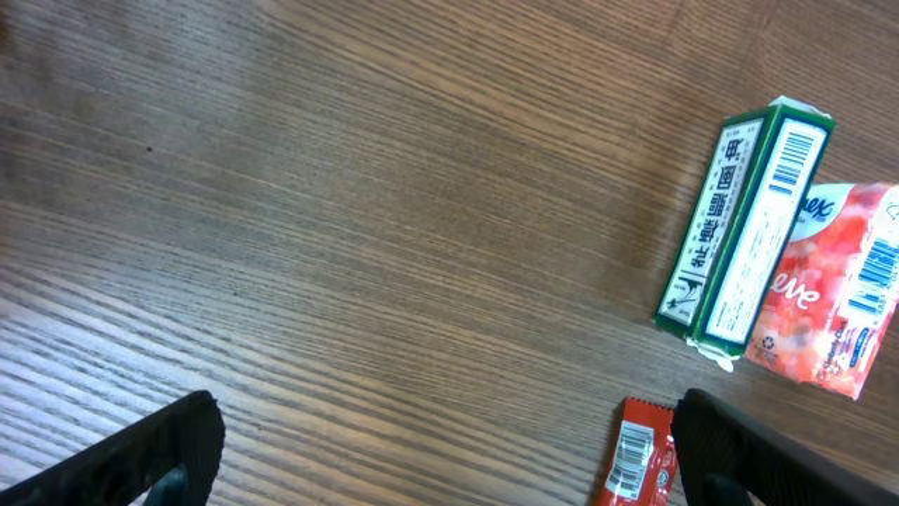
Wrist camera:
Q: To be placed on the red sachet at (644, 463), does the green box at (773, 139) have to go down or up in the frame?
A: Down
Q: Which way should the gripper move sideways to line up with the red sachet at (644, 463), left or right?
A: Right
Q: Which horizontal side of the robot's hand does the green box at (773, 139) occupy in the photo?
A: Right
